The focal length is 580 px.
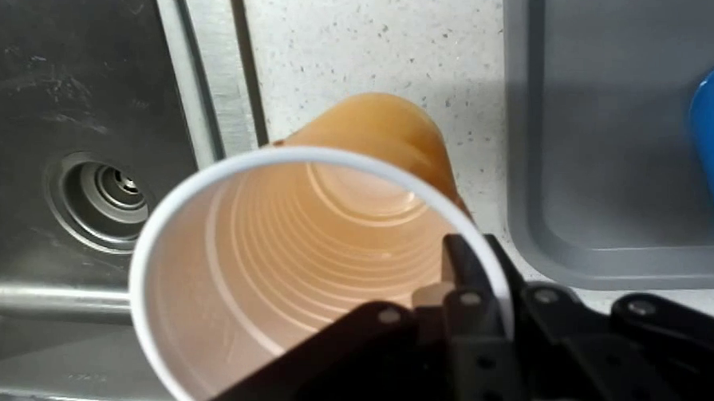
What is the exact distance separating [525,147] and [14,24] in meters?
0.419

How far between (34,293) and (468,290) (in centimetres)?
61.9

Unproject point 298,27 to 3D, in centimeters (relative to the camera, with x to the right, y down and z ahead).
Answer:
(-3.1, -9.2, 31.1)

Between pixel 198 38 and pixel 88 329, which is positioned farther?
pixel 88 329

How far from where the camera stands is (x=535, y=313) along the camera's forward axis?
11.9 centimetres

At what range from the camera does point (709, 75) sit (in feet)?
0.939

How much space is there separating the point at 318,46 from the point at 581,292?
22.6 centimetres

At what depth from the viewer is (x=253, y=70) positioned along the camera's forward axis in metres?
0.327

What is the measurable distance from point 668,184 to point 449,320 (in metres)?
0.261

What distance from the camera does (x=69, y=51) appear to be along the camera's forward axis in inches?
19.06

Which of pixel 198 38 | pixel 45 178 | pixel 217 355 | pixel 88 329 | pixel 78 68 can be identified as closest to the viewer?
pixel 217 355

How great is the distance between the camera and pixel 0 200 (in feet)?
1.917

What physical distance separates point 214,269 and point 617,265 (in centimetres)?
26.0

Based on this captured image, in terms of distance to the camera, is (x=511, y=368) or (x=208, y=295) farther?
(x=208, y=295)

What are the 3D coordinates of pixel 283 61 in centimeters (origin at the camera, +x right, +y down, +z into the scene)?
(-4.0, -7.6, 32.2)

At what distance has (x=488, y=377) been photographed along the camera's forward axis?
9.2cm

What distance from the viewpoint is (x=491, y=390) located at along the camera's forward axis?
8.9 cm

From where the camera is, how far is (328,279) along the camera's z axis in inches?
8.60

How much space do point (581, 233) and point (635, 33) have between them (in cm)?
12.1

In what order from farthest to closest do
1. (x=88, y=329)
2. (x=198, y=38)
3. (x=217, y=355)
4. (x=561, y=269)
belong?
(x=88, y=329) → (x=561, y=269) → (x=198, y=38) → (x=217, y=355)

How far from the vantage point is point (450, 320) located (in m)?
0.114

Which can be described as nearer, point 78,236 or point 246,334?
point 246,334

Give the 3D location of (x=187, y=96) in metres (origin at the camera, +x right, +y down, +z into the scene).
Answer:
(-0.100, -0.062, 0.347)
